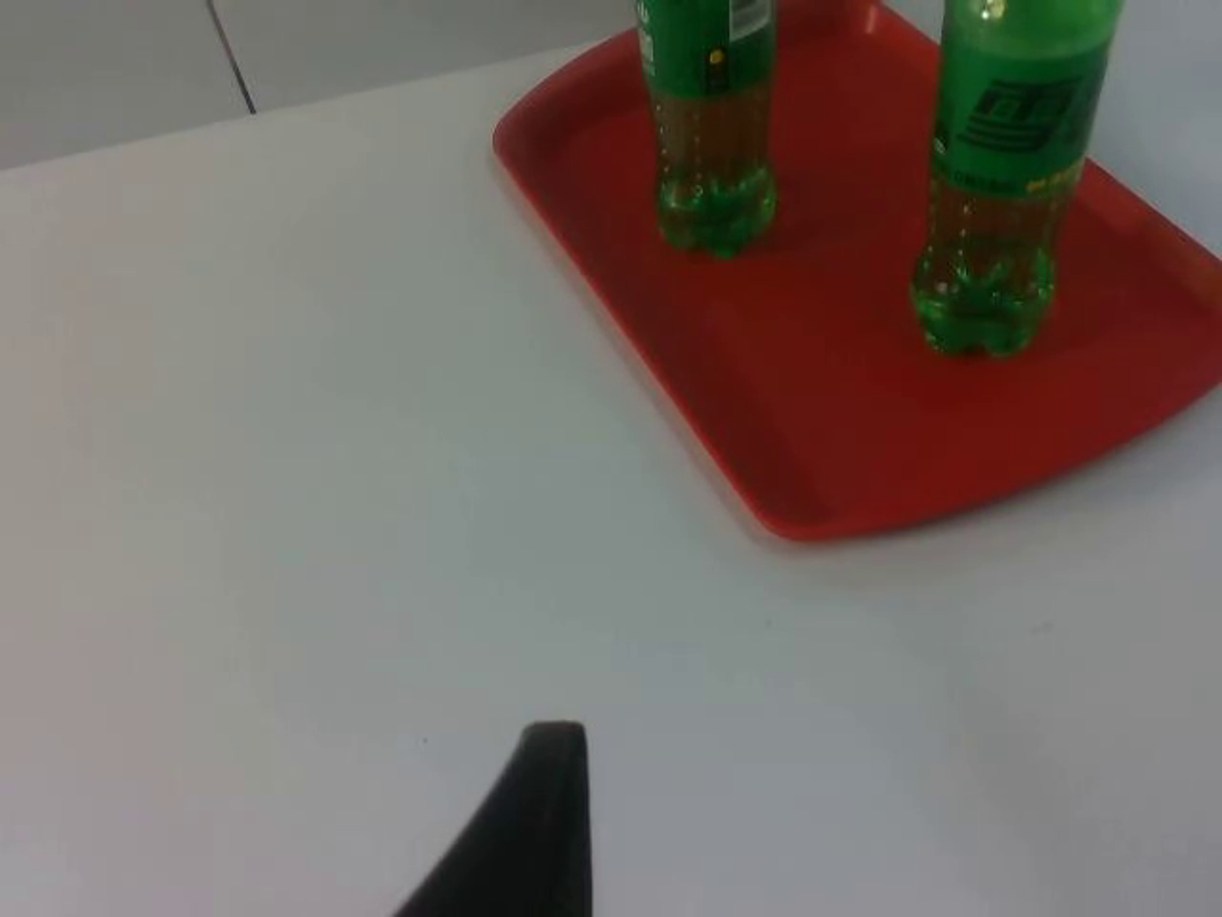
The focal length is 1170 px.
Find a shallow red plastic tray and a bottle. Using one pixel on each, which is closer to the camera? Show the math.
Shallow red plastic tray: pixel (787, 348), depth ≈ 54.7 cm
Bottle: pixel (1024, 62), depth ≈ 41.4 cm
Comparison: 41.4 < 54.7
Answer: bottle
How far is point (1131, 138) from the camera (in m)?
0.630
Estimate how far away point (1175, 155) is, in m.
0.617
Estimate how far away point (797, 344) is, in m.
0.549
